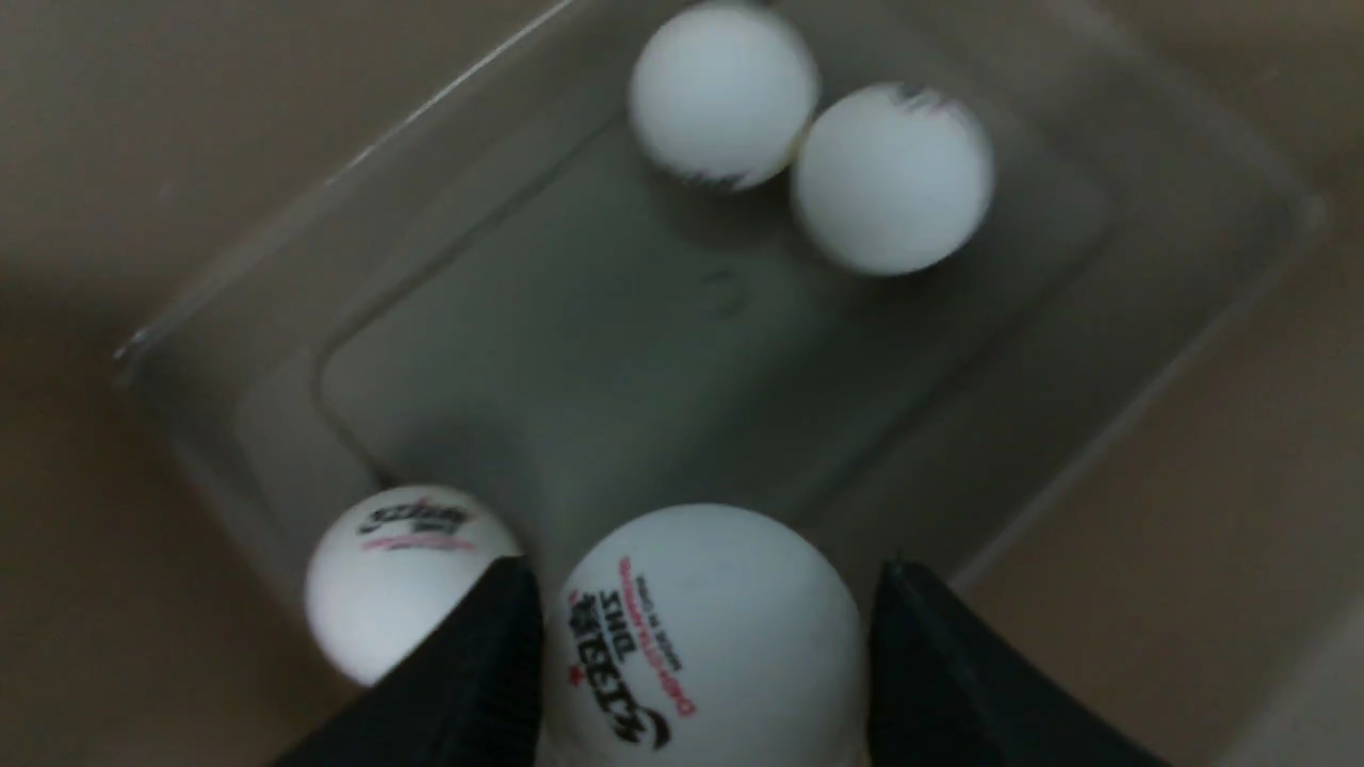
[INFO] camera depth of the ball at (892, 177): 20 cm.
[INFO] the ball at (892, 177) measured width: 4 cm.
